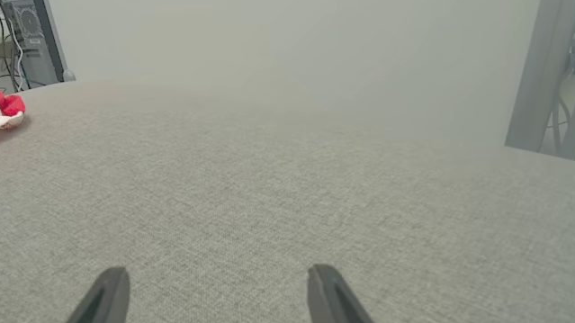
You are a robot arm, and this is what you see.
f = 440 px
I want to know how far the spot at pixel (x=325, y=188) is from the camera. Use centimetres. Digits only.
21.5
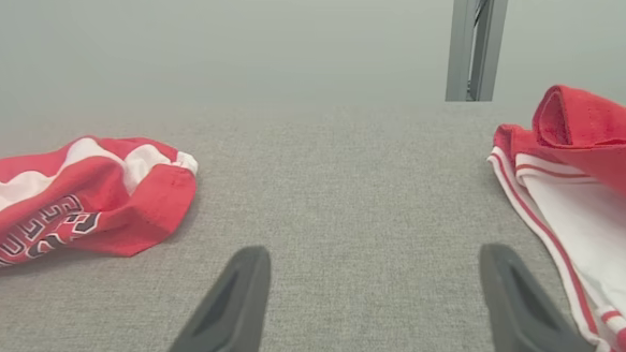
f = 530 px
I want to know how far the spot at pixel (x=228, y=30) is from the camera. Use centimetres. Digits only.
76.0
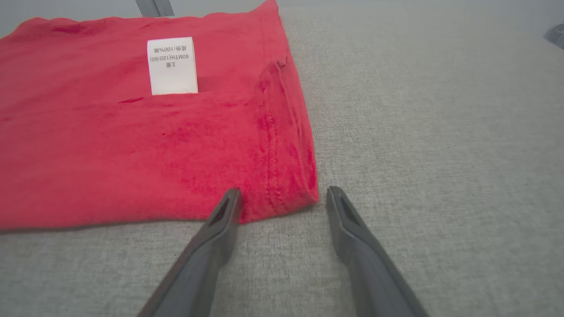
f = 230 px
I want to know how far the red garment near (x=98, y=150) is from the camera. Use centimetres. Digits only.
11.8
